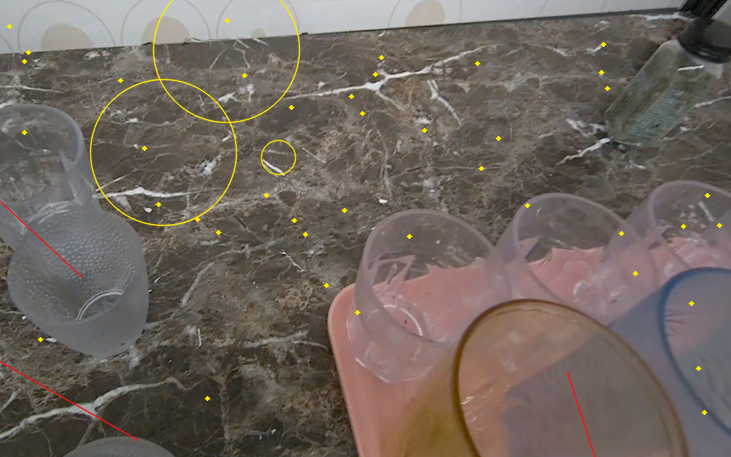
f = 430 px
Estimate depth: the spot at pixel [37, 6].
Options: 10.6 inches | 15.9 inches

15.9 inches

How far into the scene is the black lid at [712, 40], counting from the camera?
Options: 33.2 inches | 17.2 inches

17.2 inches

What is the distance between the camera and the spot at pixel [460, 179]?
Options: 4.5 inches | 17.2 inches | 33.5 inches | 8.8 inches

17.2 inches

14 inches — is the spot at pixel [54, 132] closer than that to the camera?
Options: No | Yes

Yes

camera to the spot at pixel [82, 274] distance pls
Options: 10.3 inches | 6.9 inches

10.3 inches

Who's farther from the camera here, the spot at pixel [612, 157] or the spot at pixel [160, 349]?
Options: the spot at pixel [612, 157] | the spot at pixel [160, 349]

the spot at pixel [612, 157]

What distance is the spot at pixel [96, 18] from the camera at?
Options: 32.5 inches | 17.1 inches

17.1 inches

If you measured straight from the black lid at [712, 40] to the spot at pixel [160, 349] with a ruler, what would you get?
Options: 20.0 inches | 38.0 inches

20.0 inches

